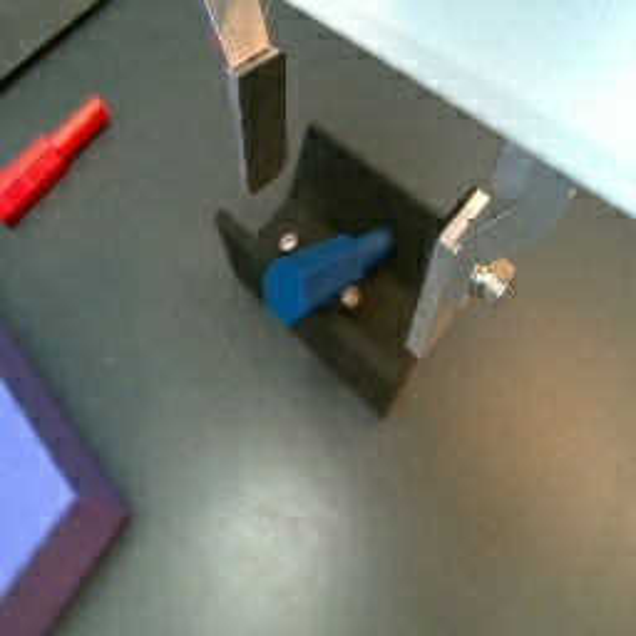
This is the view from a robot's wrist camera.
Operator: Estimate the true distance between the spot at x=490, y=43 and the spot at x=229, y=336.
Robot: 20.4 centimetres.
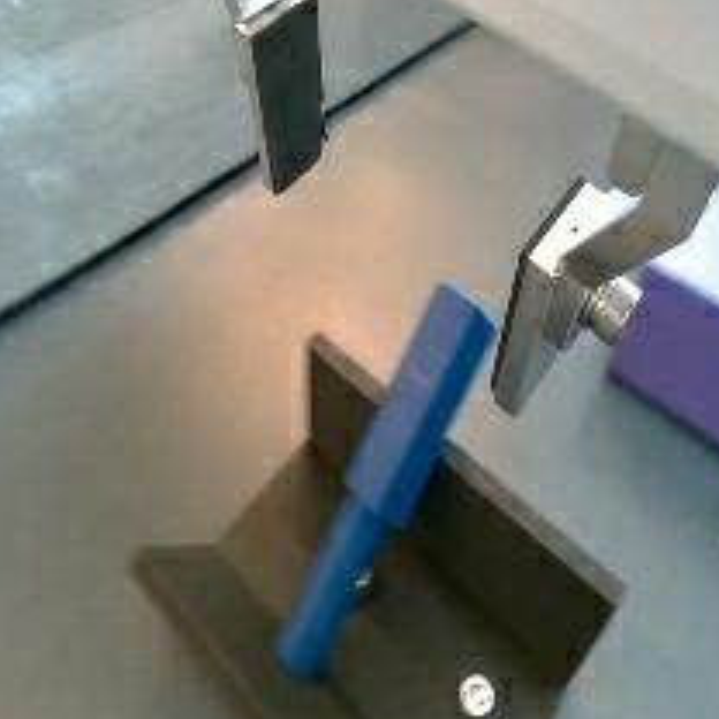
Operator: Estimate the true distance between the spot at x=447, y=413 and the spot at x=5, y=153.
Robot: 24.3 centimetres.
